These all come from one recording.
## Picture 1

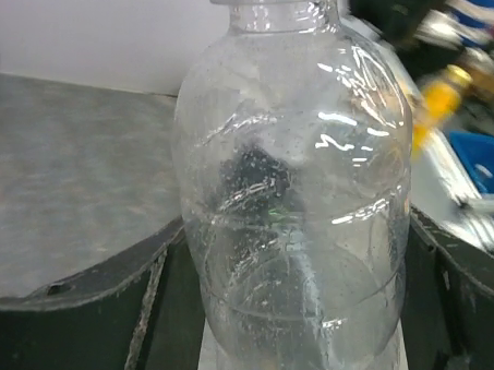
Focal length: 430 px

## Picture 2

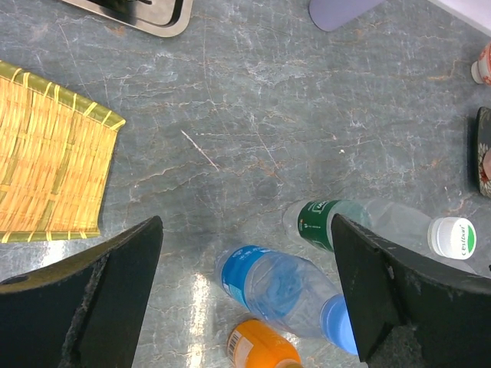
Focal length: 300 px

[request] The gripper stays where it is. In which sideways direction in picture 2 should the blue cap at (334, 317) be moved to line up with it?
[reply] left
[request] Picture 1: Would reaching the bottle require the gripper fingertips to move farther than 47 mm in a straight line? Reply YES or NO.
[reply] YES
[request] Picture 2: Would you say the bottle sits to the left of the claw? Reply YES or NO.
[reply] NO
